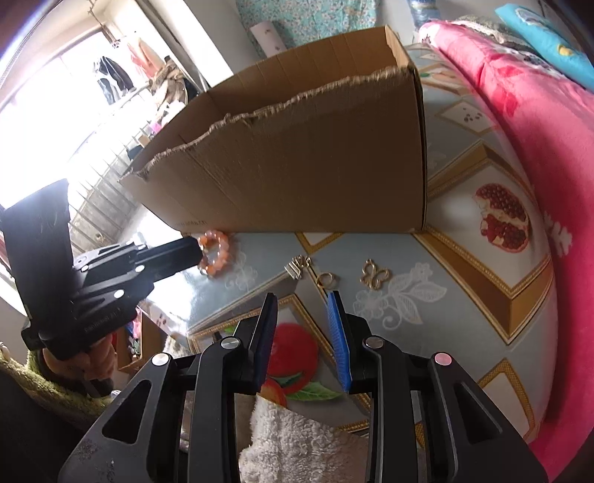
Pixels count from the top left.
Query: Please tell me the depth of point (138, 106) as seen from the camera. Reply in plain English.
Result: That's 1797 mm.
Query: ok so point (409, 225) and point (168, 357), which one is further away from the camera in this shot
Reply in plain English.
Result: Point (409, 225) is farther.
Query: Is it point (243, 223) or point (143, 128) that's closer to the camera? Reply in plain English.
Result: Point (243, 223), it seems.
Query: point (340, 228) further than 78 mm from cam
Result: Yes
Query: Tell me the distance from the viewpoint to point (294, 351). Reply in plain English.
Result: About 146 mm.
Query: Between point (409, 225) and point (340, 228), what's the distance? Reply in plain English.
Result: Approximately 53 mm.
